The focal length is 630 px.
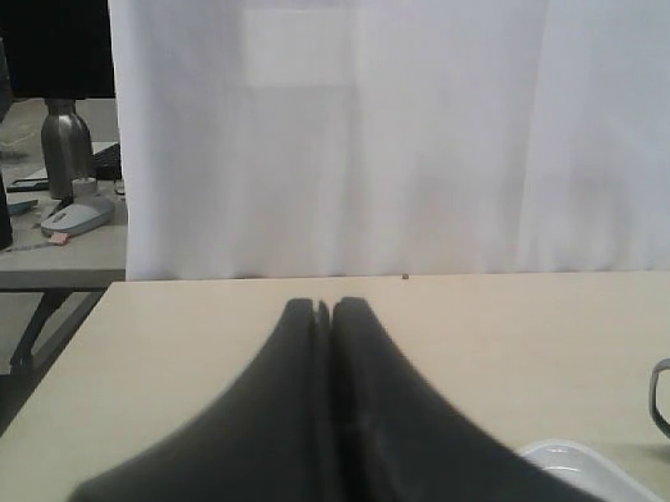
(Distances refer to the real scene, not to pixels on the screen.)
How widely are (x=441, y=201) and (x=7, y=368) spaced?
83.1 cm

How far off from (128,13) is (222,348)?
337mm

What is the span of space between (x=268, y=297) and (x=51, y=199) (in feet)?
2.032

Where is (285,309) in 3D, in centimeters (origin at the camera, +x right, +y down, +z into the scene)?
(-5.1, 5.9, 64.9)

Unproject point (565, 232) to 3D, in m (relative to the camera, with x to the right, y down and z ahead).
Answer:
(0.255, -0.021, 0.701)

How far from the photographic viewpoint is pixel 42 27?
2.984ft

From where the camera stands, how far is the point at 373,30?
0.604 metres

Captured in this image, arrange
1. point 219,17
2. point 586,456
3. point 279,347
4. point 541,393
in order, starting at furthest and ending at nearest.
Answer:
point 219,17
point 541,393
point 586,456
point 279,347

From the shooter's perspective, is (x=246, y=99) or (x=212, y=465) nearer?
(x=212, y=465)

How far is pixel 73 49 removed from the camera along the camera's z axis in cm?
93.3

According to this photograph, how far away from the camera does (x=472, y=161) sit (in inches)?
26.00

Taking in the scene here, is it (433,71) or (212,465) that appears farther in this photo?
(433,71)

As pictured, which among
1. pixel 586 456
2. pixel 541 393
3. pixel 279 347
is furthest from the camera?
pixel 541 393

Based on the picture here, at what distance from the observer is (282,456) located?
0.216 feet

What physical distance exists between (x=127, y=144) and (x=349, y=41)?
258mm

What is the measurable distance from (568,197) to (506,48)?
17.9cm

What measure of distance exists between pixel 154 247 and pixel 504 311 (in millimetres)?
390

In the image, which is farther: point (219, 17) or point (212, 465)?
point (219, 17)

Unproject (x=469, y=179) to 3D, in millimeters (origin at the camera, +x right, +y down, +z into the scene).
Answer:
(144, -76, 671)

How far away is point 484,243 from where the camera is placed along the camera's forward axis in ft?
2.323

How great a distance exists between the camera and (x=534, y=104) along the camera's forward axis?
2.075ft

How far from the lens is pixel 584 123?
0.642 metres

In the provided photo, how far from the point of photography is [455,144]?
652mm
